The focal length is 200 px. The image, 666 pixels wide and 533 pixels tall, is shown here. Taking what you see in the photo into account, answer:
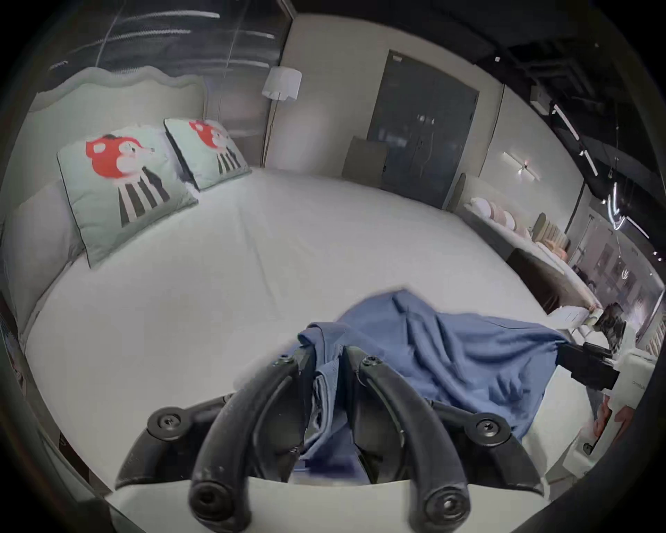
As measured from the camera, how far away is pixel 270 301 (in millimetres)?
317

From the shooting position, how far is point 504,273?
0.68 metres

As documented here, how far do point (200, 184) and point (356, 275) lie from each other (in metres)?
0.73

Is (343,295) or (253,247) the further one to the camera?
(253,247)

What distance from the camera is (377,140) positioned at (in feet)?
7.58

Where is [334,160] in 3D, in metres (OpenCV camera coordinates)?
(0.018, -1.443, 2.458)

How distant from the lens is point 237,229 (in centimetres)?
47.2

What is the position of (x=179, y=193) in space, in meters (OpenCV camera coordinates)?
(-0.486, -0.228, 0.470)

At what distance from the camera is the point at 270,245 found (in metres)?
0.45

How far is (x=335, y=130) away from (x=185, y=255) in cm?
260.7

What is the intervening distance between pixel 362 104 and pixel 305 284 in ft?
8.99

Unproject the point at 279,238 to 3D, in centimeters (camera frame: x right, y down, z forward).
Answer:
(-13.5, -6.9, 47.9)

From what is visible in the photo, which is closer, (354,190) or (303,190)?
(303,190)

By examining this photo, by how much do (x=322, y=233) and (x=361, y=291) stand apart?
0.23 metres

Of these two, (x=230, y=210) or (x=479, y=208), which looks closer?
(x=230, y=210)

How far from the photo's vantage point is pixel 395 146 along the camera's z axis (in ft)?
7.69

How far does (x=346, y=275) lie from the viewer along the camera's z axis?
1.364 feet

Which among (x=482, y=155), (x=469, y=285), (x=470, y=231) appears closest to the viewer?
(x=469, y=285)

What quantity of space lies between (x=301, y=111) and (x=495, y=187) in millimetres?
3253

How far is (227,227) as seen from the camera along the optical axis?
0.47 m

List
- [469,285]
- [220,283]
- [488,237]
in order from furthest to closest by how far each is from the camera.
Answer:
1. [488,237]
2. [469,285]
3. [220,283]

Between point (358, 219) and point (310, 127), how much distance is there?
2283mm

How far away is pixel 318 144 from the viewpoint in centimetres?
232.8
